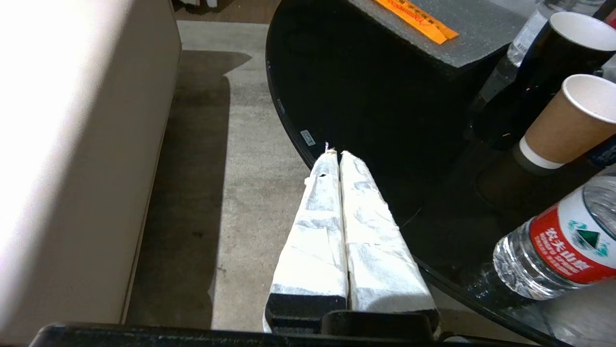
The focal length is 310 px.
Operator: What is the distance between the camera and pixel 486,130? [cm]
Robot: Somewhere near 43.4 cm.
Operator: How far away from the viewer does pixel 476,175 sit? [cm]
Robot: Pixel 476,175 sits about 38.4 cm away.
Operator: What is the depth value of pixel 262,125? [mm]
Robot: 989 mm.
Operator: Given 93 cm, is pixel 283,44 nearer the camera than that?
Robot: Yes.
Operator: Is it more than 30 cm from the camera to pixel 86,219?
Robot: Yes.
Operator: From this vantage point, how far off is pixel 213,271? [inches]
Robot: About 28.3 in.
